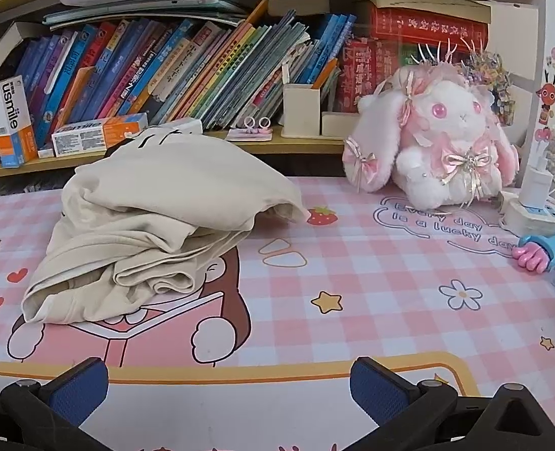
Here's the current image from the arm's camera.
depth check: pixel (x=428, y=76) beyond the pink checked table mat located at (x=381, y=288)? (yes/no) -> Yes.
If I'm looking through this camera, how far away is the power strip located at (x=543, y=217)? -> Around 37.7 cm.
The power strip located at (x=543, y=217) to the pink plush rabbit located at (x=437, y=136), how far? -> Around 16.5 cm.
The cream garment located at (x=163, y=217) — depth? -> Around 29.5 cm.
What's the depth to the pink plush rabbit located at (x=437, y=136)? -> Around 40.4 cm.
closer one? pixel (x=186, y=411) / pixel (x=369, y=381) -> Pixel (x=369, y=381).
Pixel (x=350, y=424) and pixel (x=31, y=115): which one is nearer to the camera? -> Pixel (x=350, y=424).
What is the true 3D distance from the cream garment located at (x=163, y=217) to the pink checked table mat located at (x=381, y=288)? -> Around 19.2 cm.
